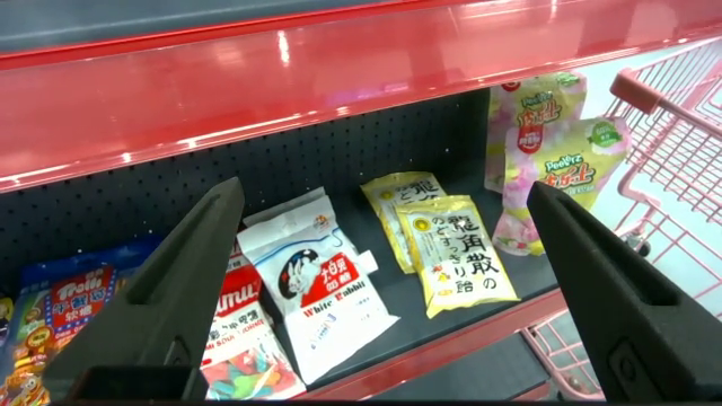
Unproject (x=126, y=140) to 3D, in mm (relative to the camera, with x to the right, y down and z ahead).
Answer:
(-85, -25, 134)

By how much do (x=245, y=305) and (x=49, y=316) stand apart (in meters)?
0.241

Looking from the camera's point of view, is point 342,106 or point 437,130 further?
point 437,130

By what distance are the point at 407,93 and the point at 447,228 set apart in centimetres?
42.9

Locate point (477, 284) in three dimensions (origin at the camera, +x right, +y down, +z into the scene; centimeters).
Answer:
(16.2, 10.4, 51.1)

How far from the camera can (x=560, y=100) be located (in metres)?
0.593

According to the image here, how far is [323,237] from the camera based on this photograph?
522 mm

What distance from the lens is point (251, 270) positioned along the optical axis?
0.497 m

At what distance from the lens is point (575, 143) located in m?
0.478

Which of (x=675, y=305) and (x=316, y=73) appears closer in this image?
(x=675, y=305)

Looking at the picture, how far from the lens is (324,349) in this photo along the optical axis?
45.4 cm

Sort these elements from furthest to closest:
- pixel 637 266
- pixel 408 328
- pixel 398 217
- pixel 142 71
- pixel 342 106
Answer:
pixel 398 217 → pixel 408 328 → pixel 342 106 → pixel 142 71 → pixel 637 266

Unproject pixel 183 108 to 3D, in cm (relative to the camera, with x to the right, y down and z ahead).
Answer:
(-6.5, -3.7, 13.6)

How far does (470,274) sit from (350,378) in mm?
213

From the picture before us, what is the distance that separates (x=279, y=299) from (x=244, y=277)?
0.056 m

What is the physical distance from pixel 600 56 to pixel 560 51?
0.028 m

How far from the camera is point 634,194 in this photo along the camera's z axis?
87.7 cm

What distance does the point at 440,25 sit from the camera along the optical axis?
15.5 centimetres

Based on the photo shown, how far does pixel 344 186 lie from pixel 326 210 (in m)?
0.097

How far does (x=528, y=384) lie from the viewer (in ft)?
2.685

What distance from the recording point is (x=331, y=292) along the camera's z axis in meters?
0.481

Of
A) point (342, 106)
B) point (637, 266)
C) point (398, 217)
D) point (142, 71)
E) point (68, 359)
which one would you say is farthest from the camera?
point (398, 217)

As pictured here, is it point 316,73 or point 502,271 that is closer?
point 316,73
